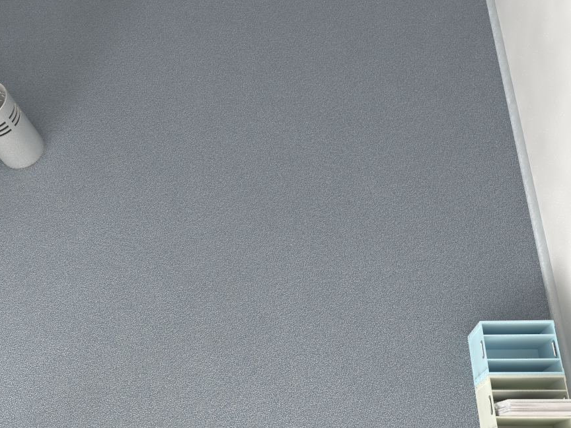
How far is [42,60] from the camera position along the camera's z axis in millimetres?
2987

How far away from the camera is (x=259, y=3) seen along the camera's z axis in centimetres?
308

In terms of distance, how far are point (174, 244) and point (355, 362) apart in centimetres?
89

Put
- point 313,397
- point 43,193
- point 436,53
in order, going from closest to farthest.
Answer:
1. point 313,397
2. point 43,193
3. point 436,53

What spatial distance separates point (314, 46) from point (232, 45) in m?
0.41

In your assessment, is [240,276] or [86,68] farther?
[86,68]

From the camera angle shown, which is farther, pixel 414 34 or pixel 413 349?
pixel 414 34

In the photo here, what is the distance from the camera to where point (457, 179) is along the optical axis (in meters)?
2.52

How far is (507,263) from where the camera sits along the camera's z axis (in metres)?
2.33

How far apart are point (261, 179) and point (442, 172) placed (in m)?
0.78

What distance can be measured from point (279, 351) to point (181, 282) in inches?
19.6

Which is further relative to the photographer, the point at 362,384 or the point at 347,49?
the point at 347,49

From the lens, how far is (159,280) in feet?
7.82

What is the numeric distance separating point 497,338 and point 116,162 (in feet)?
5.77

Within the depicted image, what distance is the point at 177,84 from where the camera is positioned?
286cm

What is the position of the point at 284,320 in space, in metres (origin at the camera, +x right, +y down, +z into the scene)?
(0.00, 0.41, 2.27)

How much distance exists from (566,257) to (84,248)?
1.90 metres

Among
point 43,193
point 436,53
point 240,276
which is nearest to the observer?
point 240,276

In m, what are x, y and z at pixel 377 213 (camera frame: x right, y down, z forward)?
(0.39, 0.00, 2.47)

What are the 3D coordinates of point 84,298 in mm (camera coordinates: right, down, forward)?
(-823, 344, 2364)

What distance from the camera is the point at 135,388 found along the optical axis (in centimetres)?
218

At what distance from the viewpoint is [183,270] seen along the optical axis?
94.4 inches

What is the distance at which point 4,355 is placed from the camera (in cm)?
227
